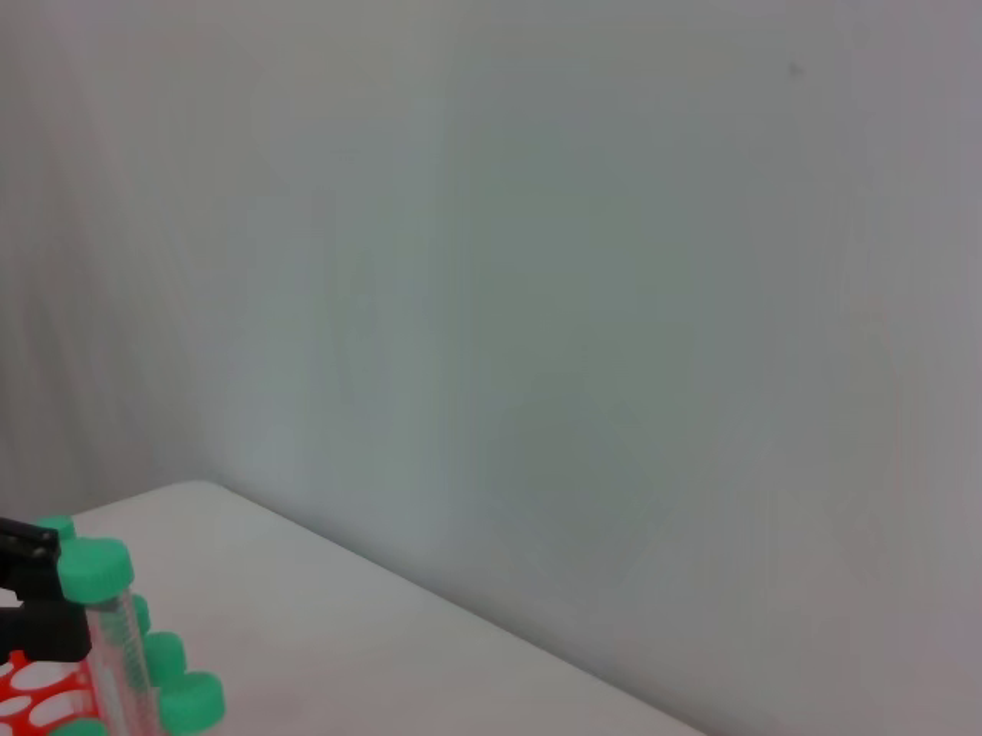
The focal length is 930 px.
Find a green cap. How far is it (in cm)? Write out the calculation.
Position in the image: (192, 698)
Opposite edges: (160, 703), (224, 703)
Size in the image = 224 - 160 = 64 px
Physical size ≈ 1.9 cm
Depth = focal length * physical size / size in the image = 930 * 1.9 / 64 = 27.6 cm
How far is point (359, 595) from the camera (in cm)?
55.3
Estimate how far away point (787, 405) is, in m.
0.380
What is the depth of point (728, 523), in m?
0.413
